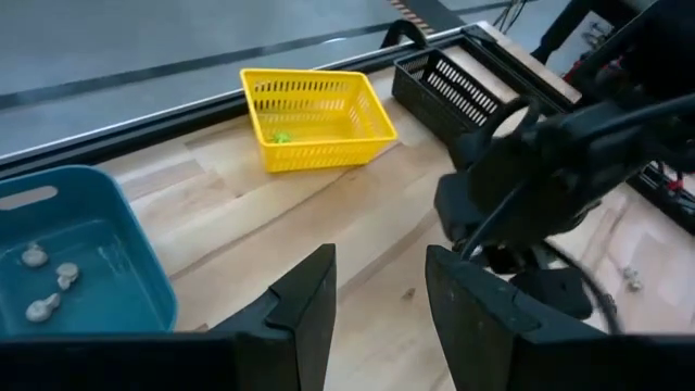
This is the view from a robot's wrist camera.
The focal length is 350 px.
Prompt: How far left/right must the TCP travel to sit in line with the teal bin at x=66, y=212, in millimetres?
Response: left: 234

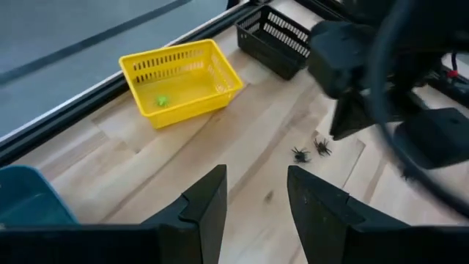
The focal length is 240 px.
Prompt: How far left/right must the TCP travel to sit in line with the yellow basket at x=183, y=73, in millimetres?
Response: left: 104

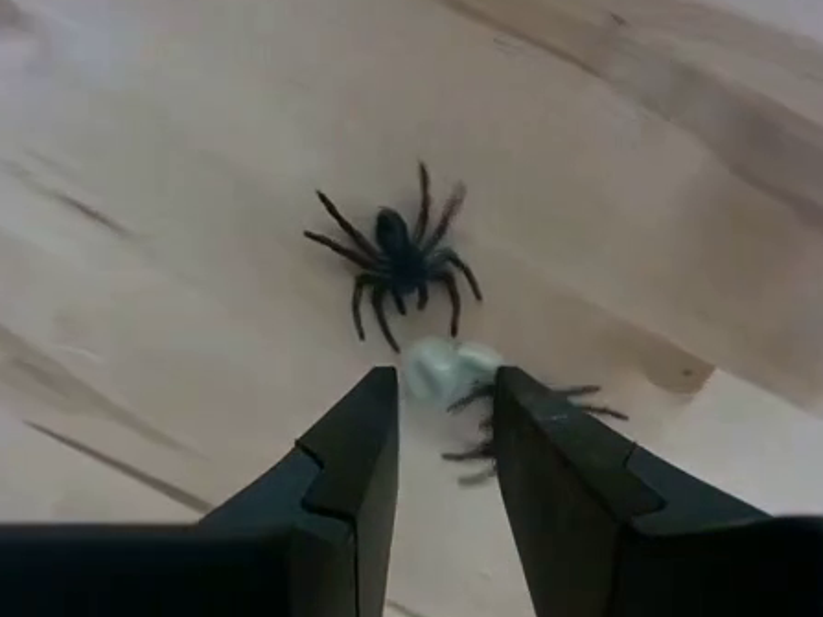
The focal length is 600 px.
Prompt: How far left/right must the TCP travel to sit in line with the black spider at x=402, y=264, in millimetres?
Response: left: 10

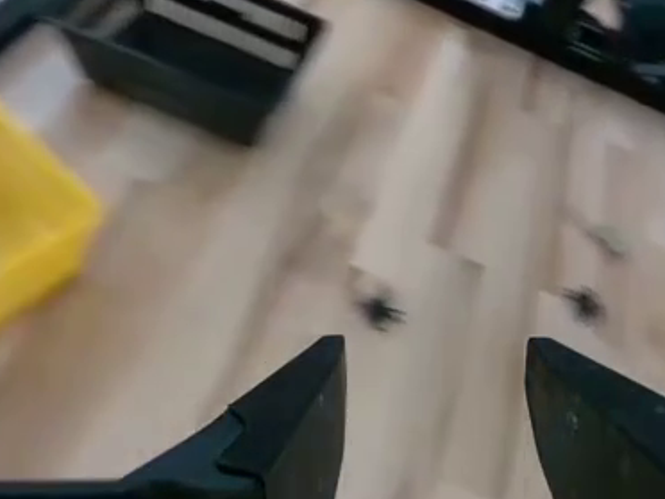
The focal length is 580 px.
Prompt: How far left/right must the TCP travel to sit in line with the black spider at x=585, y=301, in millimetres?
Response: right: 134

